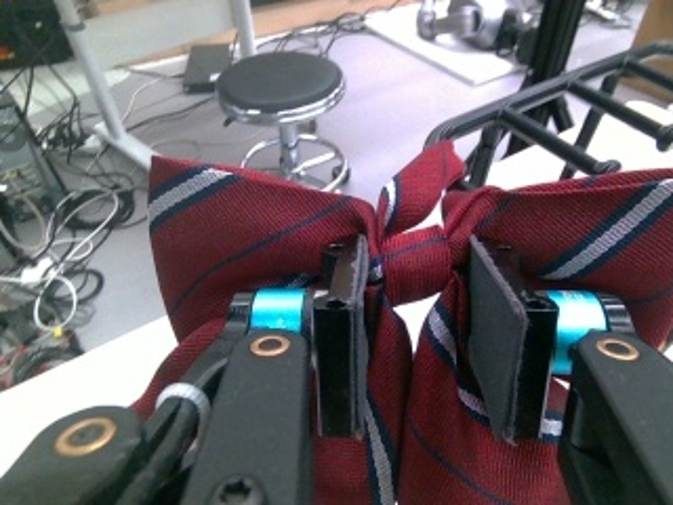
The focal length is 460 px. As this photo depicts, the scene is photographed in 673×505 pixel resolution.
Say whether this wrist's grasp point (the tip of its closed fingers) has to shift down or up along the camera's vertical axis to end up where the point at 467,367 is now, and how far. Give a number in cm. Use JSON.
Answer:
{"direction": "down", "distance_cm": 1.8}

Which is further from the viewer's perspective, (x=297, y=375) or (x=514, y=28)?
(x=514, y=28)

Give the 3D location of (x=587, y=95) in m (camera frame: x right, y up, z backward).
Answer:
(0.105, 0.066, -0.182)

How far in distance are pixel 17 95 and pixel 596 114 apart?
61.49 inches

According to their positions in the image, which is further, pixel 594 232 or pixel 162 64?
pixel 162 64

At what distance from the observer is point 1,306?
120.2cm

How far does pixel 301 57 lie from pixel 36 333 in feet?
3.112

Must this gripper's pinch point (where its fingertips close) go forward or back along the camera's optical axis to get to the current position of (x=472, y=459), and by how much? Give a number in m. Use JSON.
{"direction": "back", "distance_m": 0.021}

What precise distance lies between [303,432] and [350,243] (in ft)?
0.164

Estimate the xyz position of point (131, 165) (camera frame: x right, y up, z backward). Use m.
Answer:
(-0.698, 0.299, -1.609)

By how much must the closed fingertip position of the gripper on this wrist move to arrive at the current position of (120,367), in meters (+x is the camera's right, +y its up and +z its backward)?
(-0.172, -0.075, -0.223)

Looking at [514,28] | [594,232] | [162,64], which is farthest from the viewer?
[162,64]

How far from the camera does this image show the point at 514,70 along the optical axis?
2030 millimetres

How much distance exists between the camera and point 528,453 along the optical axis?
8.6cm

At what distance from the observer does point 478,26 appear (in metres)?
2.107

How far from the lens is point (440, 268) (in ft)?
0.325

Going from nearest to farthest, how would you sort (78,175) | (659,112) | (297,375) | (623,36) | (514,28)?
(297,375) → (659,112) → (78,175) → (514,28) → (623,36)

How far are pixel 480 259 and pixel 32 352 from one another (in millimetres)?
1273

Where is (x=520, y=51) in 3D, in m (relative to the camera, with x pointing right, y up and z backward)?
(0.853, 0.930, -2.035)

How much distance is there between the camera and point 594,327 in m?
0.078

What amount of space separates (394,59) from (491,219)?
2.334 meters

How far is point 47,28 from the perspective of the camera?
7.053 feet

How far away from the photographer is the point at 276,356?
70 millimetres

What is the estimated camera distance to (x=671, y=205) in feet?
0.274

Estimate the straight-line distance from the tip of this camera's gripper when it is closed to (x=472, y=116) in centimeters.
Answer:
8.5

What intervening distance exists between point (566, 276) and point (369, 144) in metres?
1.648

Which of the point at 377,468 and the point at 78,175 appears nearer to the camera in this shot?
the point at 377,468
